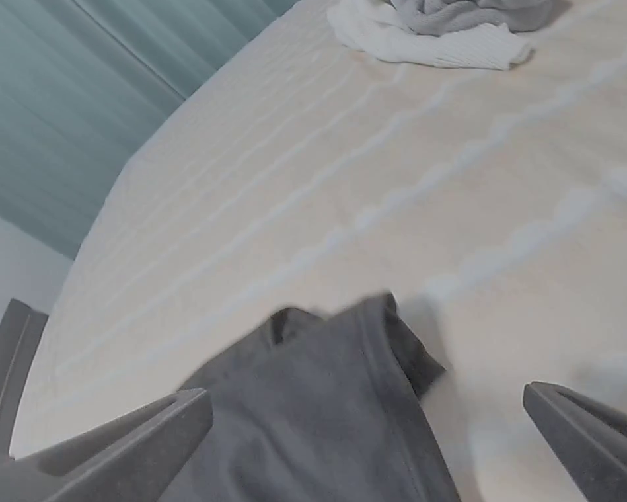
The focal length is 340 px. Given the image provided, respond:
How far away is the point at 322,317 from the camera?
0.736ft

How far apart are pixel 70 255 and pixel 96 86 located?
56.71 inches

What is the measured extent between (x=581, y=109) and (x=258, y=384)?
0.836 feet

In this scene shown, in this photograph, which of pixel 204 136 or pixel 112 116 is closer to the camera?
pixel 204 136

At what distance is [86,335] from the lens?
0.58 meters

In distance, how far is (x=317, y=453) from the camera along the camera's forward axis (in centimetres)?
15.6

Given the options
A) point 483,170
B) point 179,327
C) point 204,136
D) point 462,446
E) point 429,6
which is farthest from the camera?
point 204,136

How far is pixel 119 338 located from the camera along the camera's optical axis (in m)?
0.46

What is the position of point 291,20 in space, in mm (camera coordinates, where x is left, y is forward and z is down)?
(78, 842, -640)

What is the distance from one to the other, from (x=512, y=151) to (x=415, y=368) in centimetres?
14.0

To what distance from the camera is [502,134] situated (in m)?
0.19

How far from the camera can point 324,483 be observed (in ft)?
0.48

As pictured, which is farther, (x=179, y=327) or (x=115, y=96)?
(x=115, y=96)

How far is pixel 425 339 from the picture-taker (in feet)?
0.55

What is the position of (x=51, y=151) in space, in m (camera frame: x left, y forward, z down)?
(1.531, 1.694, -0.538)

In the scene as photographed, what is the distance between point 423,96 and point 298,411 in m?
0.25

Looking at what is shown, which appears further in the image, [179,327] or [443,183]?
[179,327]

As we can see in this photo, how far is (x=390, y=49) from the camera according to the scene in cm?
30.8

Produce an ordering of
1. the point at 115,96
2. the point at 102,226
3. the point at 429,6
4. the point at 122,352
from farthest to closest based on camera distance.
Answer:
the point at 115,96
the point at 102,226
the point at 122,352
the point at 429,6

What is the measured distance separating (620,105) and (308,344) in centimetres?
22.8

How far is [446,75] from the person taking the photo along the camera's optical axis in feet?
0.85

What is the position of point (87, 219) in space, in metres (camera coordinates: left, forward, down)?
(1.526, 2.109, -0.183)

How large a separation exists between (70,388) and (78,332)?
5.75 inches
